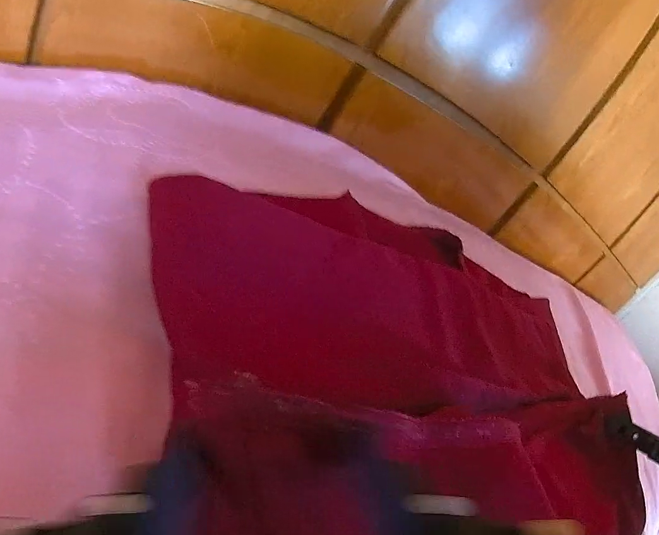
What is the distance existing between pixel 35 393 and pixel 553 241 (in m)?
0.848

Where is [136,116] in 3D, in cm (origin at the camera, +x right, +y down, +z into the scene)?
(-16.8, -14.5, 30.4)

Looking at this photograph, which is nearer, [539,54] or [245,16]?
[245,16]

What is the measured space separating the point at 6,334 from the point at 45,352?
23mm

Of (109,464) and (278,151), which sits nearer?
(109,464)

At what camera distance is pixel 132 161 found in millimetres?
257

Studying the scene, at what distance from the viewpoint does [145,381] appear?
0.511 ft

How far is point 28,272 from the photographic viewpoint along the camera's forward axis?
158 mm

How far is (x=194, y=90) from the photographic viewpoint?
1.285ft

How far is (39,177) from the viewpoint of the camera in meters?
0.201

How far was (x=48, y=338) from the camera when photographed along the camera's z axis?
14.2 cm

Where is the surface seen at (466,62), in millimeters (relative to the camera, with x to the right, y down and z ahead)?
(189, -281, 449)

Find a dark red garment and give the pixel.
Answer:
[329,306]

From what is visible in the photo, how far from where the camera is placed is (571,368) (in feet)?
1.431

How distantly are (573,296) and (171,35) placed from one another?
800mm

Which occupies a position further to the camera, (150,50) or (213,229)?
(150,50)

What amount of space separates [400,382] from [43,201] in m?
0.241

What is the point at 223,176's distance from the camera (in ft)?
0.992
